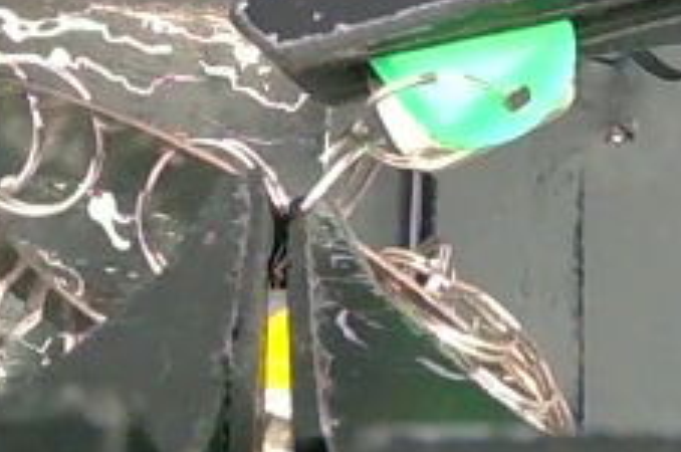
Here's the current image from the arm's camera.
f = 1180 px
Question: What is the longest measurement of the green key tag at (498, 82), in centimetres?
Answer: 2.3 cm

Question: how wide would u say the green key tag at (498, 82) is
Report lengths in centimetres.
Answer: 1.3 cm

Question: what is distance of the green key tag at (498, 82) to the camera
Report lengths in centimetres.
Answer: 13.7 cm

